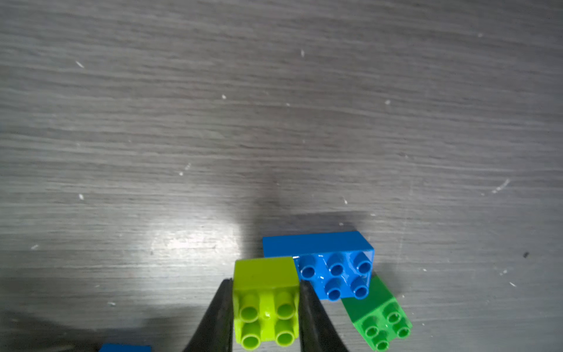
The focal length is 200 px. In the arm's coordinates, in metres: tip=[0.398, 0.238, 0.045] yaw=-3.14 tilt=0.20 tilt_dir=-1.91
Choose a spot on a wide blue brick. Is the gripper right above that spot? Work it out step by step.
Wide blue brick: at (333, 267)
Going straight down, the gripper lands at: (273, 290)
Error right in the image: about 0.035 m
Error up in the image: about -0.002 m
Image right, in the arm's axes = (cos(yaw), sin(yaw)) = (cos(-3.14), sin(-3.14)) = (-1.000, -0.002)
Image up, in the arm's axes = (-sin(yaw), cos(yaw)) = (0.002, -1.000)
Move = error right * image right + error up * image up = 0.035 * (-1.000, -0.002) + (-0.002) * (0.002, -1.000) = (-0.035, 0.002) m
Goal = tip + move = (0.398, 0.238) + (-0.035, 0.002) = (0.363, 0.240) m
Distance to move = sqrt((-0.035)^2 + 0.002^2) = 0.035 m
Lined up (within 0.02 m)? 0.035 >= 0.02, so no
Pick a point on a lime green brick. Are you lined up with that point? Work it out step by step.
Lime green brick: at (266, 307)
Going straight down, the gripper lands at: (273, 290)
Error right in the image: about -0.004 m
Error up in the image: about -0.001 m
Image right, in the arm's axes = (cos(yaw), sin(yaw)) = (cos(-3.14), sin(-3.14)) = (-1.000, -0.002)
Image up, in the arm's axes = (-sin(yaw), cos(yaw)) = (0.002, -1.000)
Move = error right * image right + error up * image up = -0.004 * (-1.000, -0.002) + (-0.001) * (0.002, -1.000) = (0.004, 0.001) m
Goal = tip + move = (0.398, 0.238) + (0.004, 0.001) = (0.402, 0.239) m
Distance to move = sqrt(0.004^2 + 0.001^2) = 0.004 m
Lined up (within 0.02 m)? 0.004 < 0.02, so yes
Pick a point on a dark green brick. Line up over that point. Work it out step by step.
Dark green brick: at (377, 320)
Going straight down, the gripper lands at: (273, 290)
Error right in the image: about 0.068 m
Error up in the image: about -0.042 m
Image right, in the arm's axes = (cos(yaw), sin(yaw)) = (cos(-3.14), sin(-3.14)) = (-1.000, -0.002)
Image up, in the arm's axes = (-sin(yaw), cos(yaw)) = (0.002, -1.000)
Move = error right * image right + error up * image up = 0.068 * (-1.000, -0.002) + (-0.042) * (0.002, -1.000) = (-0.068, 0.042) m
Goal = tip + move = (0.398, 0.238) + (-0.068, 0.042) = (0.330, 0.280) m
Distance to move = sqrt((-0.068)^2 + 0.042^2) = 0.080 m
Lined up already (within 0.02 m)? 0.080 >= 0.02, so no
